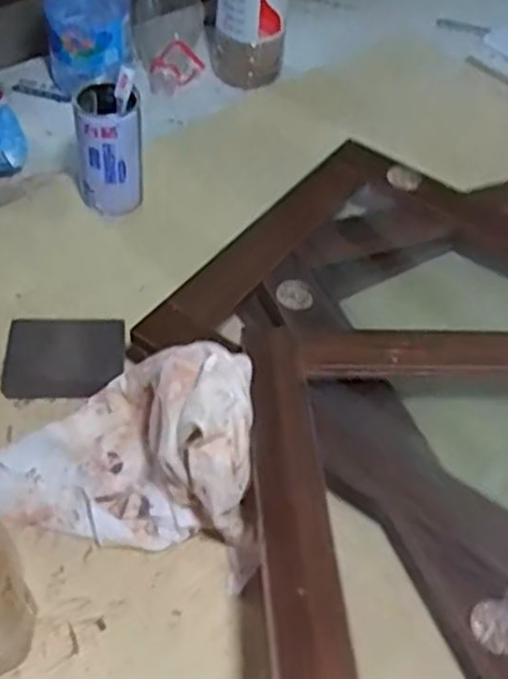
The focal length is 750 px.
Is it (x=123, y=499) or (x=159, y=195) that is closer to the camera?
(x=123, y=499)

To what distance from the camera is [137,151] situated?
0.755 meters

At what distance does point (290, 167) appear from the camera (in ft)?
2.746

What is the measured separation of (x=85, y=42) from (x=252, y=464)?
61.5cm

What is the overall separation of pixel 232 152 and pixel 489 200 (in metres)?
0.278

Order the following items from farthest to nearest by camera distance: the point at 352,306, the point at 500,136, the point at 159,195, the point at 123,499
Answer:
1. the point at 500,136
2. the point at 159,195
3. the point at 352,306
4. the point at 123,499

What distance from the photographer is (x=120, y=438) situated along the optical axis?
0.620 m

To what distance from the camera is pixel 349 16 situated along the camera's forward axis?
114.5cm

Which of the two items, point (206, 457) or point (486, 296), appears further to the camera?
point (486, 296)

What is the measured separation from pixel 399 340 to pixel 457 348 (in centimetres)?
5.3

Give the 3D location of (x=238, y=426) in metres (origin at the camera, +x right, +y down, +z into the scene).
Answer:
(-0.011, 0.060, 0.511)

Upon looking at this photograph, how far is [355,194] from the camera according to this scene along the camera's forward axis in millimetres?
764

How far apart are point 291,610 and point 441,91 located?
2.348ft

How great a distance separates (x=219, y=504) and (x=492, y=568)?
0.196 m

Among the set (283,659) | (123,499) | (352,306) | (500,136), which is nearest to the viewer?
(283,659)

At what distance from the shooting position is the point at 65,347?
651 mm

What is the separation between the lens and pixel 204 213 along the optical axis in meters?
0.783

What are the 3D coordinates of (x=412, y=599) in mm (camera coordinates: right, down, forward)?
(117, 193, 552)

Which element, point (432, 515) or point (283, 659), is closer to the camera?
point (283, 659)

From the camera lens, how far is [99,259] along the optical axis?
748mm

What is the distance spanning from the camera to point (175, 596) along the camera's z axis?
0.533 m

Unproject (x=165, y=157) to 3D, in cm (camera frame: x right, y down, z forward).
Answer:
(-9.8, -19.9, 83.2)

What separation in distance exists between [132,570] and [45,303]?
0.942 feet
